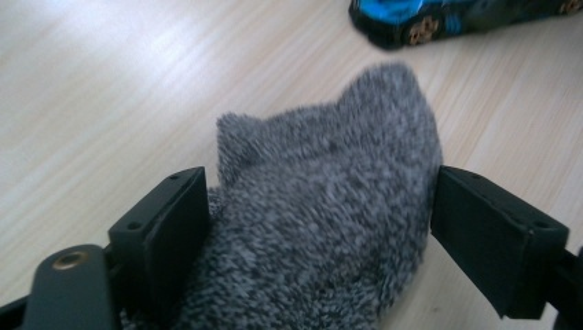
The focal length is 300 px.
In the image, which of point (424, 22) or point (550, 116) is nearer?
point (550, 116)

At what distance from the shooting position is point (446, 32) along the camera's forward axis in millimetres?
178

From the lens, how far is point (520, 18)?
17.4 cm

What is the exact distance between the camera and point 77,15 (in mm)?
231

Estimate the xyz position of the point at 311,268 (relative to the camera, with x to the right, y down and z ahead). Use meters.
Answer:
(0.006, 0.029, 0.084)

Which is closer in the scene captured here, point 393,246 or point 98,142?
point 393,246

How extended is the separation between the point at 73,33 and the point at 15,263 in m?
0.17

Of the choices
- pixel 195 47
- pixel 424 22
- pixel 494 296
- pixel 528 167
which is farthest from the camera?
pixel 195 47

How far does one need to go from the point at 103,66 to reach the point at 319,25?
0.15m

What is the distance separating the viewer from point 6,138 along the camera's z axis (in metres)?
0.18

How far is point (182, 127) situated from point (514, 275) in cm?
16.2

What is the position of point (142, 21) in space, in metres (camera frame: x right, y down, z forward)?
(-0.111, -0.107, 0.220)

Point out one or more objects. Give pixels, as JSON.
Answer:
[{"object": "sock", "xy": [330, 227]}]

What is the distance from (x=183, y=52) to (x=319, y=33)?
92 mm

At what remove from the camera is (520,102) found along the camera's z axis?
0.516 ft

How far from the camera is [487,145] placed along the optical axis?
0.15m

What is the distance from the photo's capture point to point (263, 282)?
0.273 feet

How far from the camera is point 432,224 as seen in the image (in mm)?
100
